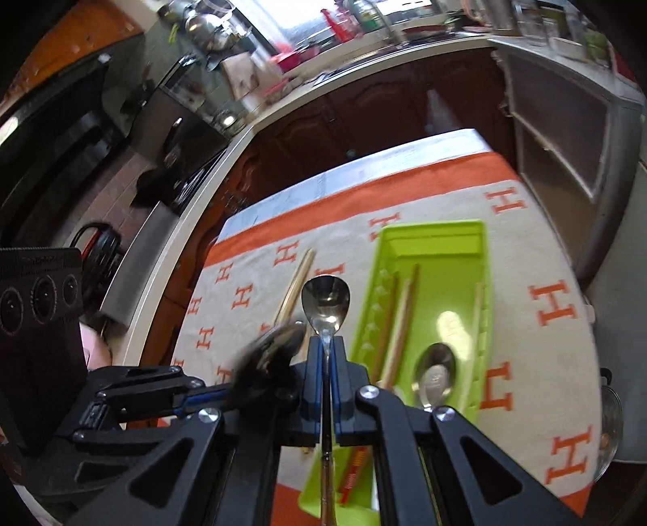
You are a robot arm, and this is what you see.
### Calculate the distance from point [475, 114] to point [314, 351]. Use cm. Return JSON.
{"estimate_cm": 110.7}

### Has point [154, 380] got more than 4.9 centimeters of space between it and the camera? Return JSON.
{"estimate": true}

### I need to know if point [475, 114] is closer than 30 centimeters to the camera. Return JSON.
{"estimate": false}

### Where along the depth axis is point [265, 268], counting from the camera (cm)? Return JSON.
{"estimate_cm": 42.8}

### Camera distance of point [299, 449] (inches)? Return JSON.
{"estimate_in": 8.9}

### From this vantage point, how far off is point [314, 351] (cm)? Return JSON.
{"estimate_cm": 10.7}

